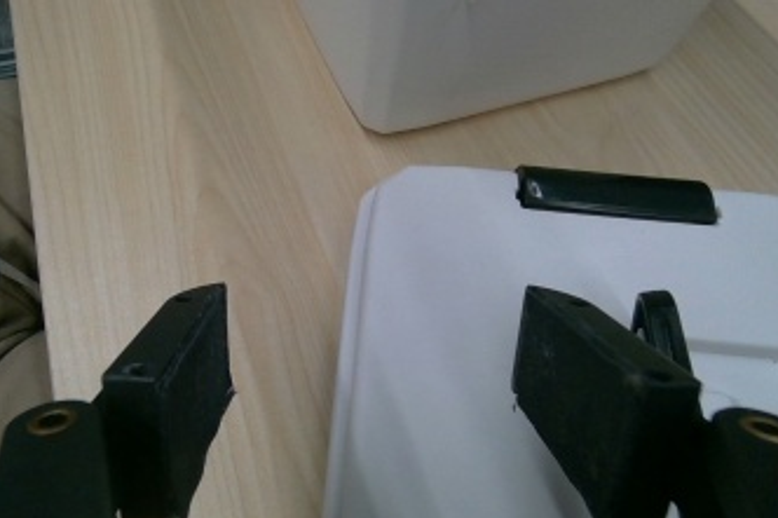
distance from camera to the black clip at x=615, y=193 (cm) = 18
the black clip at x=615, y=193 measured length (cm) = 7
